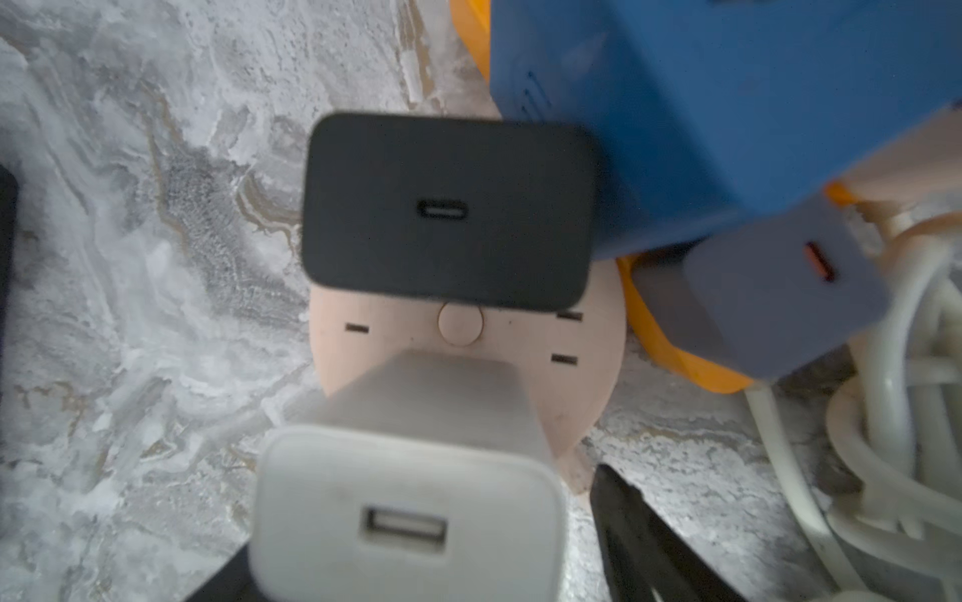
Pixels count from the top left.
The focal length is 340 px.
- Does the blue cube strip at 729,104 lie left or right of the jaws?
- Right.
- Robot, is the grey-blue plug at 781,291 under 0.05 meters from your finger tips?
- Nope.
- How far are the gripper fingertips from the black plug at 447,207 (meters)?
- 0.076 meters.
